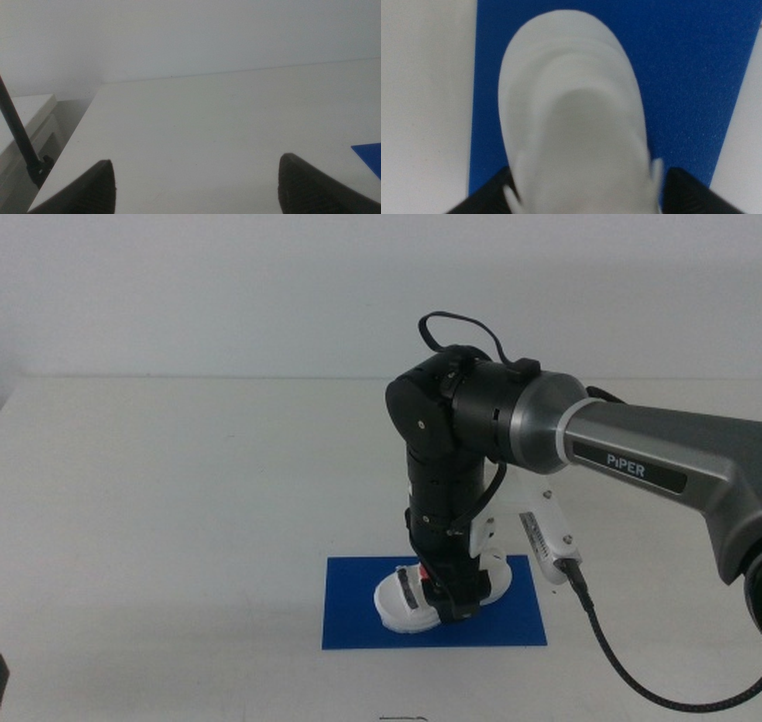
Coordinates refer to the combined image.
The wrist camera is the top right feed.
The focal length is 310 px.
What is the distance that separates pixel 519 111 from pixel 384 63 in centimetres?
6.4

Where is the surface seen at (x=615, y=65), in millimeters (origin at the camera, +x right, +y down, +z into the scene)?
(19, -18, 132)

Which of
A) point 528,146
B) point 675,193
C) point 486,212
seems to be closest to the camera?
point 486,212

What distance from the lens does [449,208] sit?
0.156 meters

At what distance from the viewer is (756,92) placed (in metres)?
0.133

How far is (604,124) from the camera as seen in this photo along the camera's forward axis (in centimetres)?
12.4

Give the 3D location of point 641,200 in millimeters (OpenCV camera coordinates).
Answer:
(29, 39, 128)

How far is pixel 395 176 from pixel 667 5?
0.148m

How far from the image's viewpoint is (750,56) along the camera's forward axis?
12.9 centimetres

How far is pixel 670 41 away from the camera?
130mm

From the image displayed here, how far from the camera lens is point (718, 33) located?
128mm

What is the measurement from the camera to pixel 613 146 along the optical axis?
0.124 meters

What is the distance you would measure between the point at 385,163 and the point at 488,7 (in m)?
0.091

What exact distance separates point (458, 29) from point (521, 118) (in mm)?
47

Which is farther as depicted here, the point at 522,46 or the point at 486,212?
the point at 522,46

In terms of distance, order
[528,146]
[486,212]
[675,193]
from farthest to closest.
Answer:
[528,146] > [675,193] > [486,212]

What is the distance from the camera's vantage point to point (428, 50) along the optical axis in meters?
0.135

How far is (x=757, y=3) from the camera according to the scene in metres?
0.123

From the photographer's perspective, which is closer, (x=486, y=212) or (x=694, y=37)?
(x=486, y=212)

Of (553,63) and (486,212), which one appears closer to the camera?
(486,212)

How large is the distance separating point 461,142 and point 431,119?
17 millimetres

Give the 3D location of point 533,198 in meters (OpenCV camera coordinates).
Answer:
(-0.015, 0.036, 0.122)

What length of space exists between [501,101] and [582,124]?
0.039 metres
